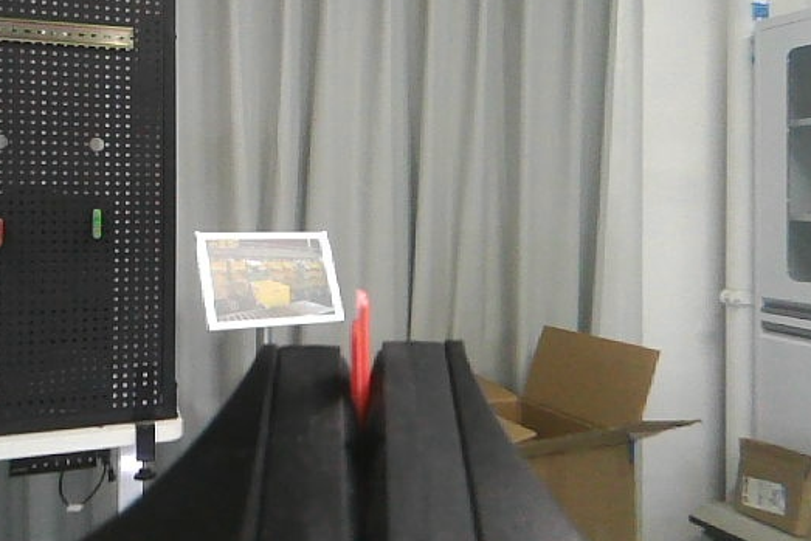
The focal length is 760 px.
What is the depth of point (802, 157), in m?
2.138
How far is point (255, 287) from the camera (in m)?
1.562
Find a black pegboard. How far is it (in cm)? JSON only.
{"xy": [31, 140], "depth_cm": 121.9}
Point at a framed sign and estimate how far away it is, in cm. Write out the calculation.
Pixel: (265, 279)
Endpoints: (200, 282), (335, 273)
Span in the image = sqrt((335 - 200)^2 + (282 - 273)^2) = 135 px
Actual span: about 29.7 cm
Distance from the camera = focal length * actual span / span in the image = 760 * 29.7 / 135 = 167.2 cm
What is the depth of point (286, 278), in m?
1.606
